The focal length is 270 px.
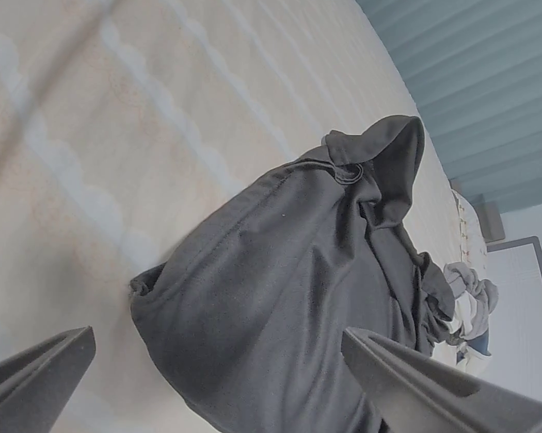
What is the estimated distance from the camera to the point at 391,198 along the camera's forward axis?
315mm

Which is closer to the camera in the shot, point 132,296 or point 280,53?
point 132,296

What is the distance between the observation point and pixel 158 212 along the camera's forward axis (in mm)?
134

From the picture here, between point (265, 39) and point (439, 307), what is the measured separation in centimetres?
52.8

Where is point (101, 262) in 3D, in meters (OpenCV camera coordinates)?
(-0.077, 0.022, 0.106)

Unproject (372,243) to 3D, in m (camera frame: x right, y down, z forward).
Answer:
(0.119, 0.032, 0.311)

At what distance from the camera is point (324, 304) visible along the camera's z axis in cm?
21.4

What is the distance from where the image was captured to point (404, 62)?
4.324 ft

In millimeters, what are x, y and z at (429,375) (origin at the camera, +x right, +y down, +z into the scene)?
(45, 43, 64)

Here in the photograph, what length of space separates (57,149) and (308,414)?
0.788ft

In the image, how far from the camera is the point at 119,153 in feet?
0.40

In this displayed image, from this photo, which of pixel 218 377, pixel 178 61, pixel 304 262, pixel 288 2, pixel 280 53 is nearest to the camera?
pixel 218 377

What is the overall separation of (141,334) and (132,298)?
0.057 feet

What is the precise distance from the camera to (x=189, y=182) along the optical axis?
15.2 cm

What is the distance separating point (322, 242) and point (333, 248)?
0.01m

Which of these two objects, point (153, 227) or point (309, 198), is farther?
point (309, 198)

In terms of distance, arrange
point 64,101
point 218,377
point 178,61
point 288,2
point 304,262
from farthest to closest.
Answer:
point 288,2
point 304,262
point 178,61
point 218,377
point 64,101

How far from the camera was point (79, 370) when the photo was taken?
0.07 metres

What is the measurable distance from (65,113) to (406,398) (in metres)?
0.17

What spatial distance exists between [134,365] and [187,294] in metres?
0.04

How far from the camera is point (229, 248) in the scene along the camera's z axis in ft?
0.52

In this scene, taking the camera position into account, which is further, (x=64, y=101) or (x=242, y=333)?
(x=242, y=333)

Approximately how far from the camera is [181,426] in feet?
0.38
